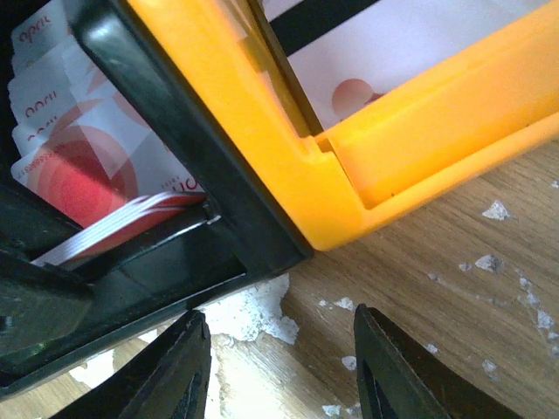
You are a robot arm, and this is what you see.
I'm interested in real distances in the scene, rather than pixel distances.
The spot at (113, 42) and the spot at (348, 321) sit about 96 millimeters from each other.
The distance between the lens and the spot at (458, 29) is 98 millimeters.
Measured from the camera, the spot at (348, 321) is 108 millimeters away.
The depth of the spot at (254, 180) is 66 millimeters.
Seen from the camera, the spot at (31, 31) lies at a depth of 161 millimeters.
Going straight from the spot at (470, 147) to the spot at (135, 271) covers 80 millimeters.
When the spot at (113, 42) and the spot at (135, 271) are compared by distance to the camera, the closer is the spot at (113, 42).
The image puts the spot at (470, 147) at a depth of 68 millimeters.
